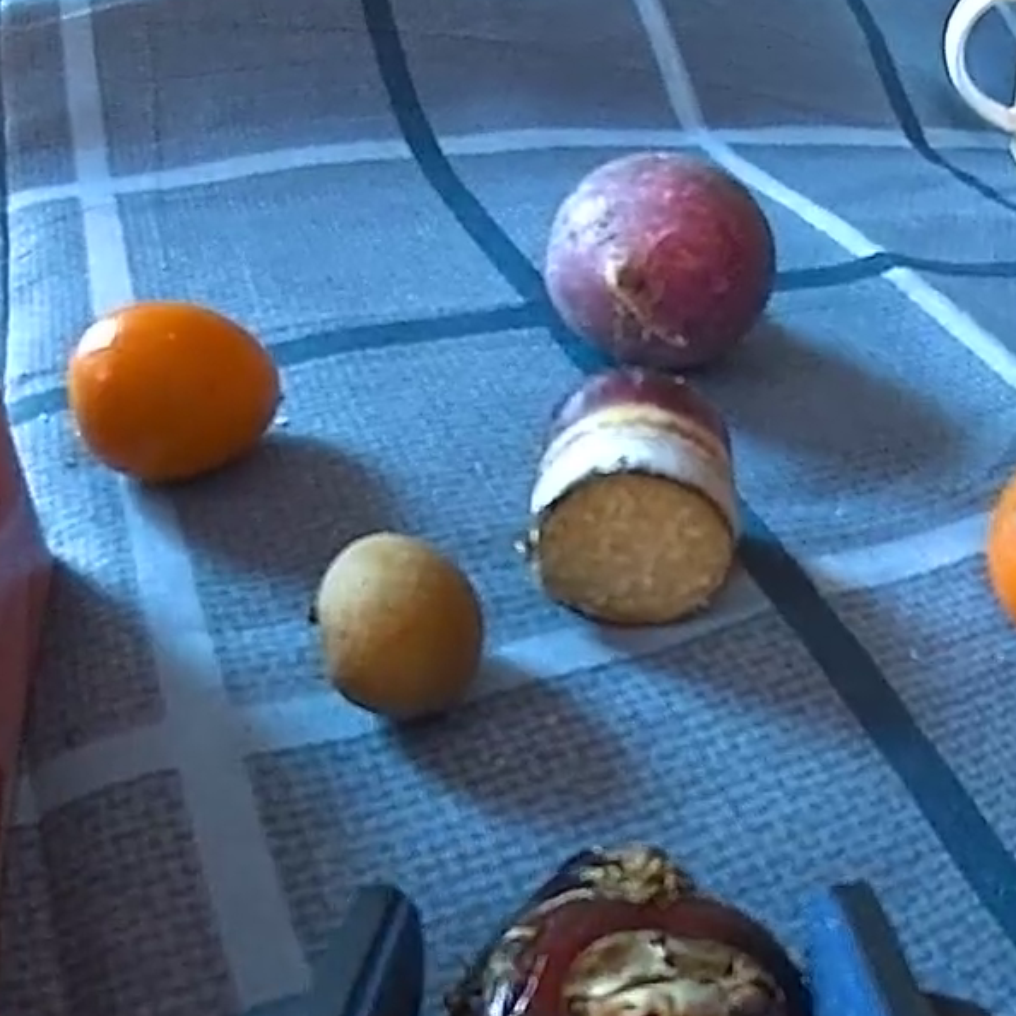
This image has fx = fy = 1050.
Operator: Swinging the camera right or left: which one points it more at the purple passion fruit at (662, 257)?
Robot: right
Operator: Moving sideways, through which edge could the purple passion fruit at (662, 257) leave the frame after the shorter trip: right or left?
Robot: right
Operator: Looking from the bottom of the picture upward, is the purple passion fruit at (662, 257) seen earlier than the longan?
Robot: no
